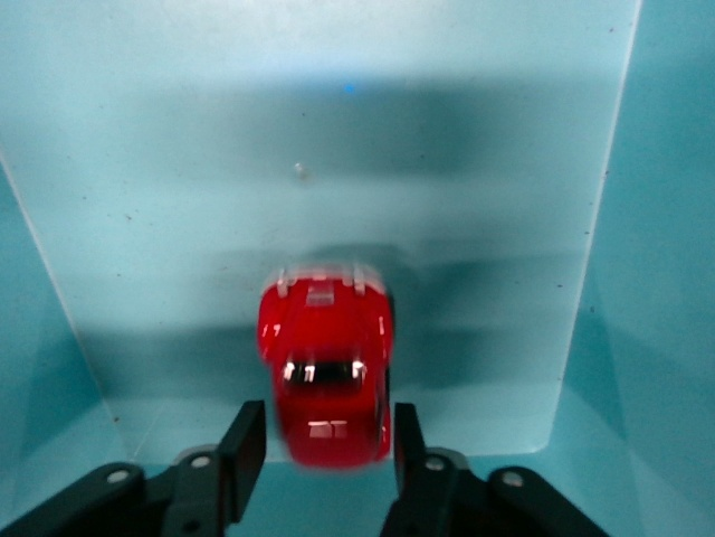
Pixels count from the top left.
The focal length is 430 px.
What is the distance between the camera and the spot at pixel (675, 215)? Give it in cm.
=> Roughly 12.7 centimetres.
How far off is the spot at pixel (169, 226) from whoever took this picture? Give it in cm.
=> Roughly 16.8 centimetres.
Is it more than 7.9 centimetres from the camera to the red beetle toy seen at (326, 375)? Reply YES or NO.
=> YES.
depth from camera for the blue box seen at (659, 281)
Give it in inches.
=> Roughly 5.3 inches.
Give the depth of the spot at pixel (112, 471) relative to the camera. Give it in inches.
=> Roughly 4.3 inches.
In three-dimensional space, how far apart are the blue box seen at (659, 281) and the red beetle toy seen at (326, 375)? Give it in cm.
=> Roughly 11.0 centimetres.
